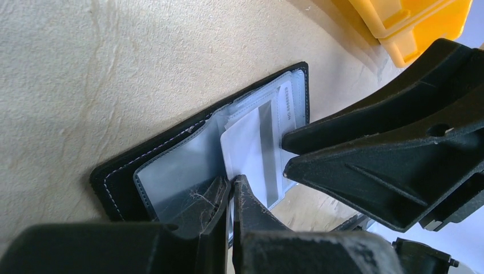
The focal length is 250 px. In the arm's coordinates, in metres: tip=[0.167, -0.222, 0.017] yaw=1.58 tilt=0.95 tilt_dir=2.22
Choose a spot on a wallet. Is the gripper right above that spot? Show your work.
Wallet: pixel (222, 144)
Going straight down, the gripper lands at: (221, 175)
Error right in the picture ~ -0.008 m
Error up in the picture ~ 0.025 m
Picture right, in the arm's axes = (cos(yaw), sin(yaw)) = (cos(1.58), sin(1.58)) = (-0.009, 1.000)
Picture up, in the arm's axes = (-sin(yaw), cos(yaw)) = (-1.000, -0.009)
Move = error right * picture right + error up * picture up = -0.008 * (-0.009, 1.000) + 0.025 * (-1.000, -0.009) = (-0.025, -0.008) m
Goal = tip + move = (0.167, -0.222) + (-0.025, -0.008) = (0.142, -0.230) m
Distance to move = sqrt((-0.025)**2 + (-0.008)**2) = 0.026 m
Lined up (within 0.02 m)? 0.026 >= 0.02, so no
